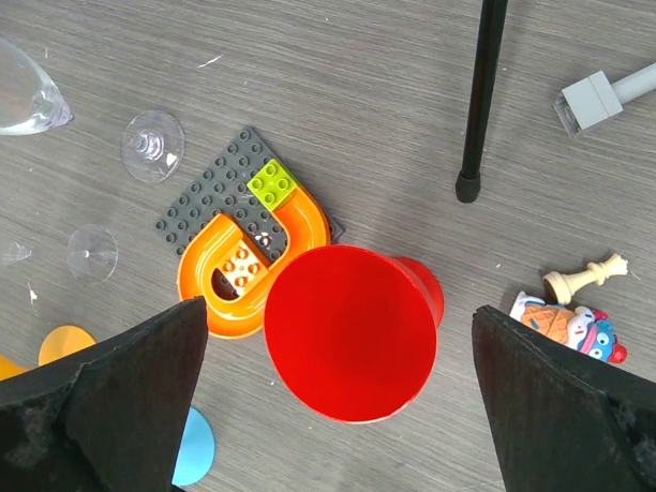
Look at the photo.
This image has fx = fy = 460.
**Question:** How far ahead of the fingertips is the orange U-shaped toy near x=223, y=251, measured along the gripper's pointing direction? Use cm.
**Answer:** 16.8 centimeters.

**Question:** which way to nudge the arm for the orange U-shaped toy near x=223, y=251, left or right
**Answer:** Left.

